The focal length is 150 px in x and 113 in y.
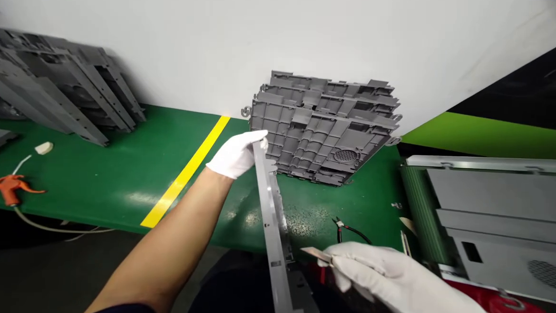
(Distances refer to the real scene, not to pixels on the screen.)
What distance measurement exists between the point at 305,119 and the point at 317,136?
73 mm

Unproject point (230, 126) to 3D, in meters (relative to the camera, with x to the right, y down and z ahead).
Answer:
(-0.246, -0.201, 0.773)

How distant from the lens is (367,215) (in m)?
0.60

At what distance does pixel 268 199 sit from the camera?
0.21 m

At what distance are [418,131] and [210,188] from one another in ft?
4.17

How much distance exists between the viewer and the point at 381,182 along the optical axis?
2.308 ft

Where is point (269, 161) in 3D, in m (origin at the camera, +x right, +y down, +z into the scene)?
(-0.015, 0.011, 0.245)

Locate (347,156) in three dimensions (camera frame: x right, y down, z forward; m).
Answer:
(0.229, 0.001, 0.505)

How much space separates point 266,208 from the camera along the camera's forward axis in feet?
0.66

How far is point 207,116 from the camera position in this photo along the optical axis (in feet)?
2.67

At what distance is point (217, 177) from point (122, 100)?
2.429 ft

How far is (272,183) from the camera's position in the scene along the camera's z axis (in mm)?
393

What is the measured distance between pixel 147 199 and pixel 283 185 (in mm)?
520

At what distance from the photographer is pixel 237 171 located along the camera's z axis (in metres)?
0.29

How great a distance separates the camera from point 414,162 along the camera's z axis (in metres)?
0.61

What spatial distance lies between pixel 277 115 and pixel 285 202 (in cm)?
41.9

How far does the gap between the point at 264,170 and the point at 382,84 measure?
1.795ft

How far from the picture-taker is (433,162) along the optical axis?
573 mm
